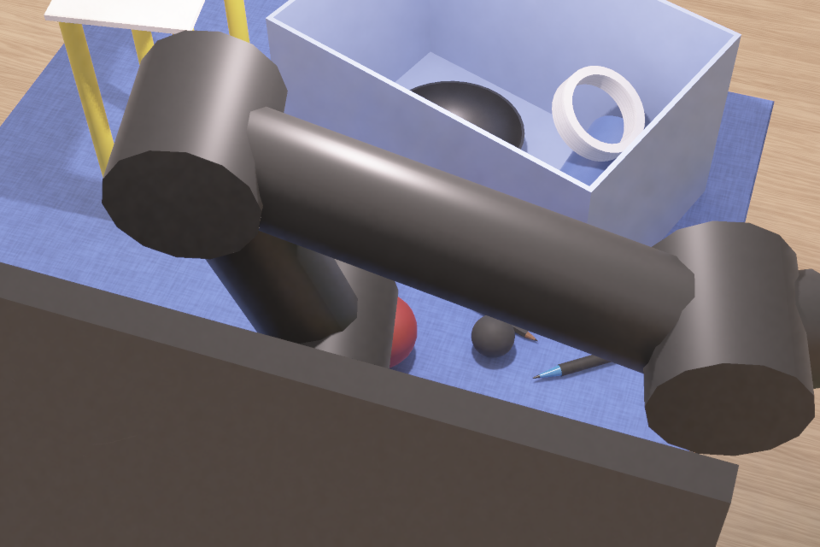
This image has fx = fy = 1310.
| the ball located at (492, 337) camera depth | 1.25 m |
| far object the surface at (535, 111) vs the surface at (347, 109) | The surface at (535, 111) |
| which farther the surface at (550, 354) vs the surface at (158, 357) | The surface at (550, 354) |
